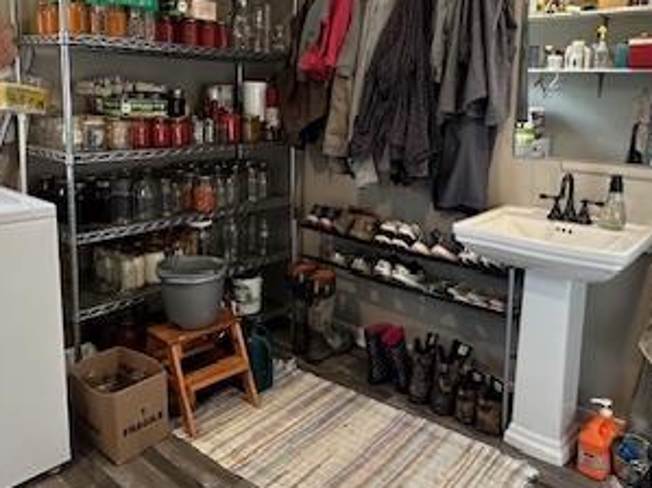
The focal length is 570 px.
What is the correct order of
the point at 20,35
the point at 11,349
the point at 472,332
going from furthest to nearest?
the point at 472,332
the point at 20,35
the point at 11,349

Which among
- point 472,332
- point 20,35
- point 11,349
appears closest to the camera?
point 11,349

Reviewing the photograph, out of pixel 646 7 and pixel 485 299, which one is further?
pixel 485 299

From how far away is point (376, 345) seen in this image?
2714mm

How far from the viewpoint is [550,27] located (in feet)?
7.25

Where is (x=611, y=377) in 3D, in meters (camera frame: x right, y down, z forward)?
(1.15, 0.52, 2.34)

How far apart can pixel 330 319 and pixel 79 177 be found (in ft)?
4.63

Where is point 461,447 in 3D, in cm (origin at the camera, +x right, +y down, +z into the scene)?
(53, 77, 229)

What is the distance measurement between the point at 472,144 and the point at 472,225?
0.46 metres

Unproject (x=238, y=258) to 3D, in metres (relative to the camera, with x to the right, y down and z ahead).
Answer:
(-0.46, 0.06, 3.05)

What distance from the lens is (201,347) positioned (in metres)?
2.52

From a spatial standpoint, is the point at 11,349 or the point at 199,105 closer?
the point at 11,349

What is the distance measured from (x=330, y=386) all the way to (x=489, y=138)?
1.34 m

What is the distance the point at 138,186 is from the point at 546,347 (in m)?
1.85

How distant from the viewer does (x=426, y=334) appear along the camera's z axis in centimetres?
287

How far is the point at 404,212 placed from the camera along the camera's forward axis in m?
2.84

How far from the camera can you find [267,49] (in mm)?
2914

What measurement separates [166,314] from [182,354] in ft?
0.74

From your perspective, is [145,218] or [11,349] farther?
[145,218]

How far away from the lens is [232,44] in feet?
9.11

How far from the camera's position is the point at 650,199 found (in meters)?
2.12

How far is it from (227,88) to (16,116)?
0.97m

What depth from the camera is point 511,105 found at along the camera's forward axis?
2366 mm
